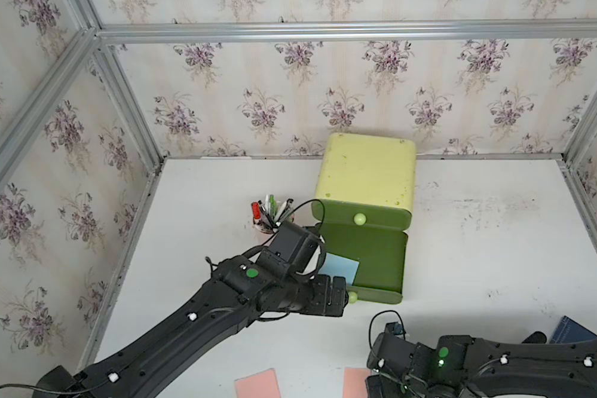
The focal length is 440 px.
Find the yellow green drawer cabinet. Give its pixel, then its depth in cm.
(364, 182), 89.0 cm
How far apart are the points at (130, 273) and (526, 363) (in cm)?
86.4
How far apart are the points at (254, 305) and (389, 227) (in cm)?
39.1
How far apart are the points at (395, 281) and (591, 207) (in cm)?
64.3
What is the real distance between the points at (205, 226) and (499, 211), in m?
0.744
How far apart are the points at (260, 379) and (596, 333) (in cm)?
75.5
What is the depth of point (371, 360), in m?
0.665
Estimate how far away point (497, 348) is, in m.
0.557
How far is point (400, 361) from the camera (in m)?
0.630
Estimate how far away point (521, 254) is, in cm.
103.2
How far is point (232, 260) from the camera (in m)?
0.580
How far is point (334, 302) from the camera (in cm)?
71.3
